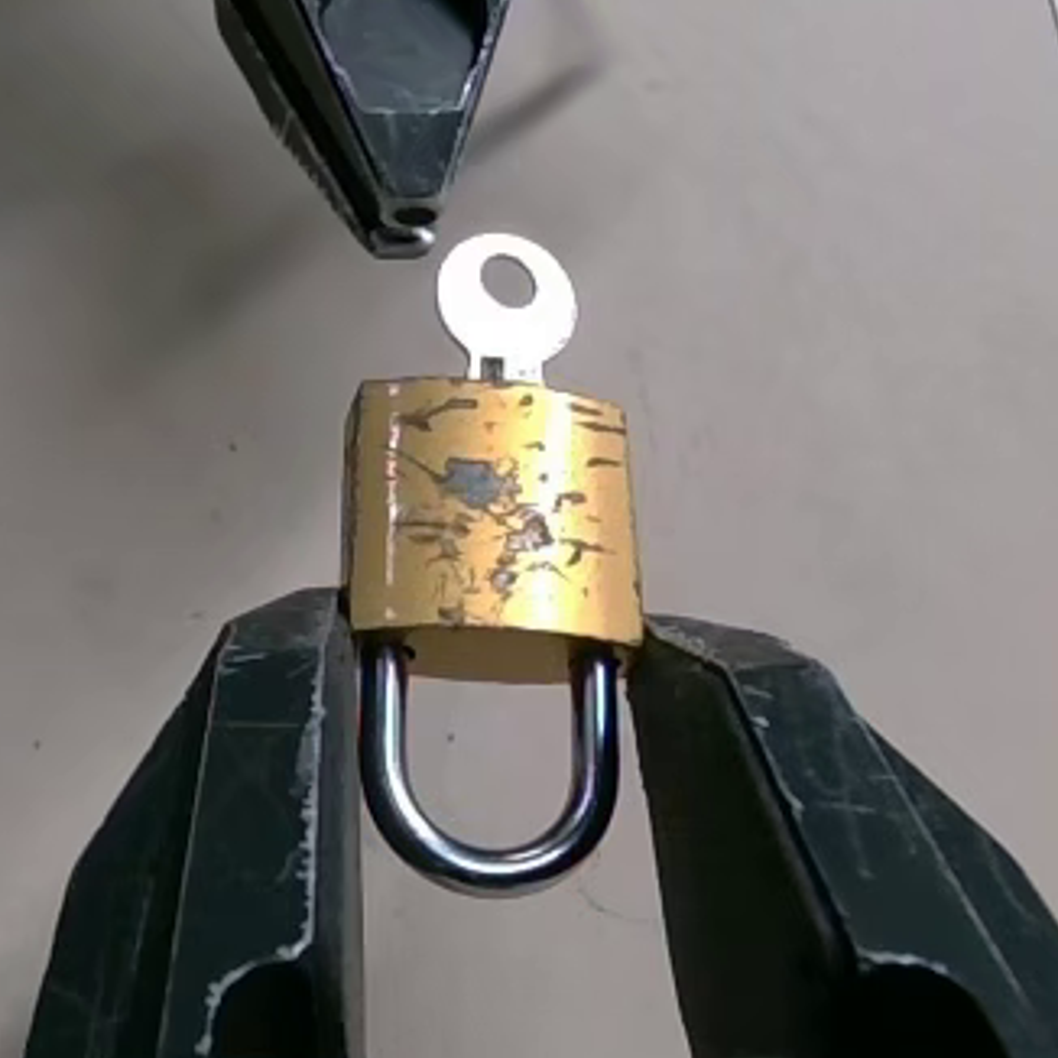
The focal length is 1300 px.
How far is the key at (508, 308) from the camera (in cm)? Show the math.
Actual size: about 1.3 cm
Edges: (439, 308), (576, 308)
Apparent size = 576 - 439 = 137 px
Distance from the camera = focal length * actual size / apparent size = 1300 * 1.3 / 137 = 12.3 cm
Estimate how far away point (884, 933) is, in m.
0.065
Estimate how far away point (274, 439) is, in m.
0.188
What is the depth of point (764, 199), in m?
0.288
